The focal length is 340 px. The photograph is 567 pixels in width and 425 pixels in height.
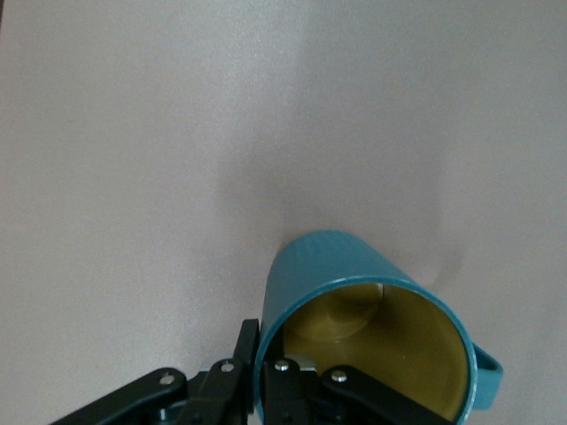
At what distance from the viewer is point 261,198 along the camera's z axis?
0.681 feet

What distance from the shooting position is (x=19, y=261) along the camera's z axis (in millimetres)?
207

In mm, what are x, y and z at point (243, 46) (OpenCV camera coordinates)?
(-24, -96, 195)

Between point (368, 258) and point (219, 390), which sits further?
point (368, 258)

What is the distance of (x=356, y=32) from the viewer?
197 millimetres

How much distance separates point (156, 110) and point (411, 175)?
0.157 metres

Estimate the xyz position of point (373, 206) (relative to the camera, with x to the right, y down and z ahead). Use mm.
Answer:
(54, -4, 211)

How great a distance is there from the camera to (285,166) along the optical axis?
0.206 m

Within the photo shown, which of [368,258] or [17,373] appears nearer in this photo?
[368,258]

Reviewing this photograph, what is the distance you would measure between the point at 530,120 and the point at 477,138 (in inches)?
1.35

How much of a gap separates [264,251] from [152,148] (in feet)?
0.296

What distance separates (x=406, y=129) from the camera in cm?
20.5

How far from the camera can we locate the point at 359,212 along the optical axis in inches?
8.32

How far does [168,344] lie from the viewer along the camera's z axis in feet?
0.716

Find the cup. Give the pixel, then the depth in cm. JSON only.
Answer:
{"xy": [363, 328], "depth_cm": 21.1}

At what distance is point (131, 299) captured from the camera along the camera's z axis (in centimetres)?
21.3

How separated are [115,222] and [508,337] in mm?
264

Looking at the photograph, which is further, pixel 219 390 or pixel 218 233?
pixel 218 233
